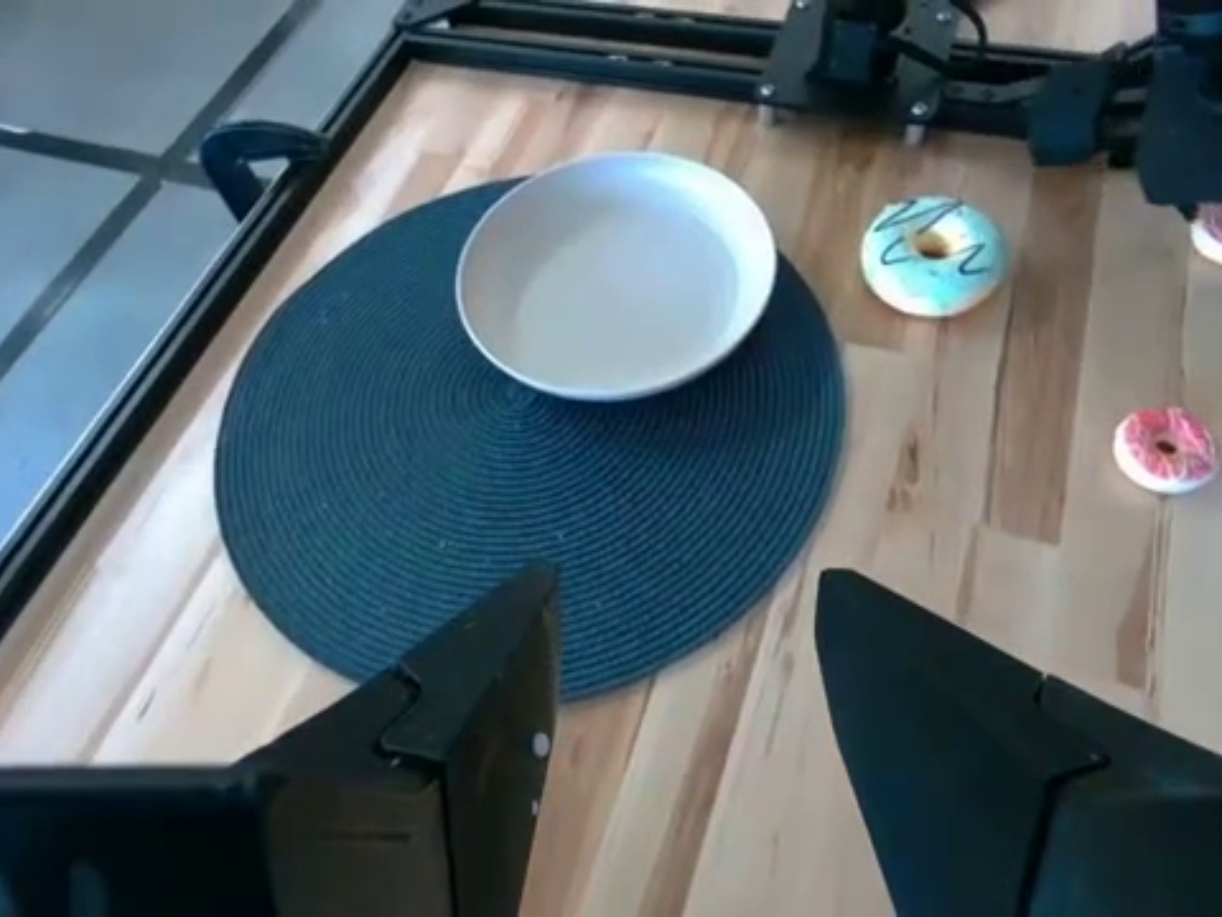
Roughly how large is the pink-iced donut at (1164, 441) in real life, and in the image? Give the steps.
Actual span ~ 4.7 cm
Opposite edges: (1164, 408), (1164, 492)
Span in the image = 492 - 408 = 84 px
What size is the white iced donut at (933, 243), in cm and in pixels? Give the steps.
Actual span ~ 8.5 cm
Opposite edges: (861, 257), (1006, 257)
Span in the image = 1006 - 861 = 145 px
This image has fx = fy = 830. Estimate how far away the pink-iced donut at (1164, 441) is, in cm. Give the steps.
Distance = focal length * actual span / span in the image = 830 * 4.7 / 84 = 46.4 cm
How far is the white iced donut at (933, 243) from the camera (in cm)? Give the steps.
Distance = focal length * actual span / span in the image = 830 * 8.5 / 145 = 48.7 cm
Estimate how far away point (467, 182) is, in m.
0.619
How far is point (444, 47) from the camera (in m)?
0.686
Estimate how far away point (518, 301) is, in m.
0.542
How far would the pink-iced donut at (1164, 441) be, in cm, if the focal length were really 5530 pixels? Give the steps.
Distance = focal length * actual span / span in the image = 5530 * 4.7 / 84 = 309.4 cm
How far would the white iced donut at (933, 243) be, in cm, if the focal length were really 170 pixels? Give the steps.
Distance = focal length * actual span / span in the image = 170 * 8.5 / 145 = 10.0 cm
